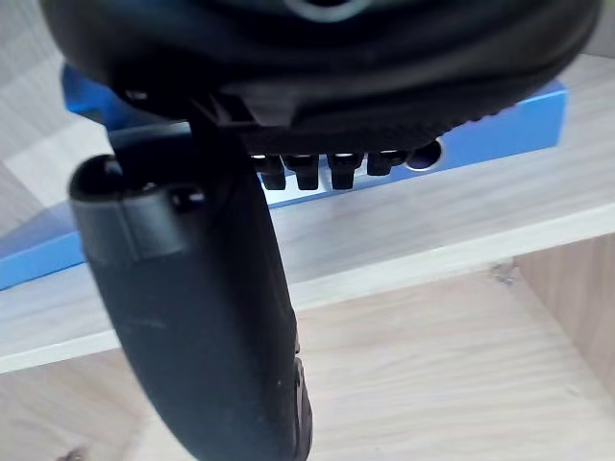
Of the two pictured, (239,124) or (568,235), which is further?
(568,235)

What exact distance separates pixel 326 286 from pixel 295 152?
0.083 m

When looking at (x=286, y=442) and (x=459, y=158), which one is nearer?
(x=286, y=442)

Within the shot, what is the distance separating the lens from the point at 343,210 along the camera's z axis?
0.176 metres

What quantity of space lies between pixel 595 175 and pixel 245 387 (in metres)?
0.186

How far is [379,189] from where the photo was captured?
0.180 metres

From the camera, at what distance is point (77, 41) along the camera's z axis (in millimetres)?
44

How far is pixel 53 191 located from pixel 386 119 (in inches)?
21.83

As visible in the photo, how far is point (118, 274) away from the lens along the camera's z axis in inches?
1.96

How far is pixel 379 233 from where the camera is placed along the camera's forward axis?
0.155 m

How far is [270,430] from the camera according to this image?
71 millimetres

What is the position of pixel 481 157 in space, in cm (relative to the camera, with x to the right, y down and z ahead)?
(9.7, -4.5, 16.8)

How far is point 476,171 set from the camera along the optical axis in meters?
0.170

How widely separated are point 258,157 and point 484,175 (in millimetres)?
132

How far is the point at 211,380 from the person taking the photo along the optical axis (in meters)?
0.059

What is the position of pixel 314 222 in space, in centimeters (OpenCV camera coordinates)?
(0.0, -0.7, 17.4)

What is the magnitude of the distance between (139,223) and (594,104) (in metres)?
0.263

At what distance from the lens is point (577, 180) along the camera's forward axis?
0.144 metres

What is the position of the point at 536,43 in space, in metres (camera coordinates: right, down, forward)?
(0.033, -0.028, 0.042)

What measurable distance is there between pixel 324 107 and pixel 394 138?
0.074ft

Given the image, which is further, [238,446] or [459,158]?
[459,158]

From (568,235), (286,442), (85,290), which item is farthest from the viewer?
(85,290)

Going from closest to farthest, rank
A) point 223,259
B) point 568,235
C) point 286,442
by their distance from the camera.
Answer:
point 223,259
point 286,442
point 568,235
